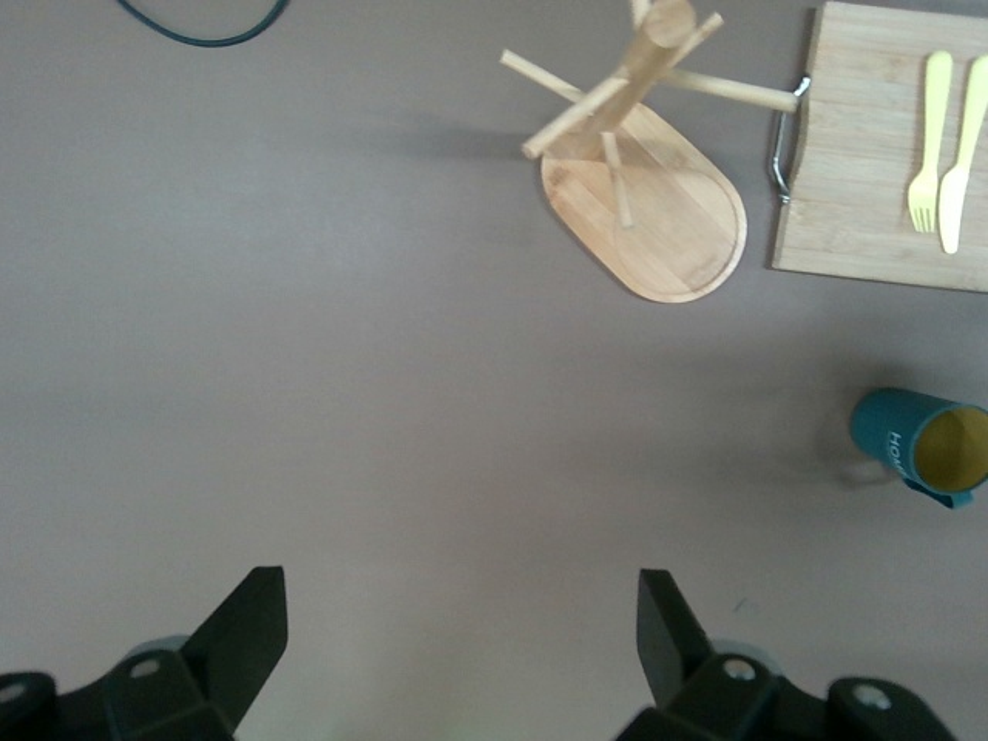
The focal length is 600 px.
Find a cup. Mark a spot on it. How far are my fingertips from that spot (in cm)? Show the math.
Where the fingertips would meet: at (461, 603), depth ≈ 16.4 cm
Cup: at (931, 454), depth ≈ 58.0 cm
Ahead = object depth - fingertip depth = 58.0 - 16.4 = 41.6 cm
Right of the fingertips ≈ 43.4 cm
Down from the fingertips ≈ 1.3 cm
Straight-line distance = sqrt(ahead^2 + right^2 + down^2) = sqrt(41.6^2 + 43.4^2 + 1.3^2) = 60.1 cm
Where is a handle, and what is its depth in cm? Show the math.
Location: (942, 62)
Edge pixels: (928, 167), (941, 51)
Apparent size = sqrt((941 - 928)^2 + (167 - 51)^2) = 117 px
True size ≈ 10.0 cm
Depth = focal length * true size / apparent size = 600 * 10.0 / 117 = 51.3 cm
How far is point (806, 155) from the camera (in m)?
0.553
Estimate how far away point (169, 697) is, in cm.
9.8
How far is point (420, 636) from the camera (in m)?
0.649
